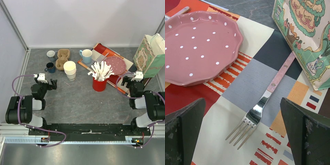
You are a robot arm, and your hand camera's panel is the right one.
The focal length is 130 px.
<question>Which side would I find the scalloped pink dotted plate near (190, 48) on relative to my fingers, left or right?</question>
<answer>left</answer>
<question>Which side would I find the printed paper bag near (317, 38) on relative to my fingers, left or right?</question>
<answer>right</answer>
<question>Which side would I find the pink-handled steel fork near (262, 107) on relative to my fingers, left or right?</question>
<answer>right</answer>
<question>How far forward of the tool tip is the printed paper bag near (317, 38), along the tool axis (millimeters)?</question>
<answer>86 millimeters</answer>
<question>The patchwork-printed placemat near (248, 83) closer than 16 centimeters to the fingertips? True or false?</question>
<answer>true</answer>
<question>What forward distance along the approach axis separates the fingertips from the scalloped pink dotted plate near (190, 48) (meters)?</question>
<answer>0.149 meters</answer>
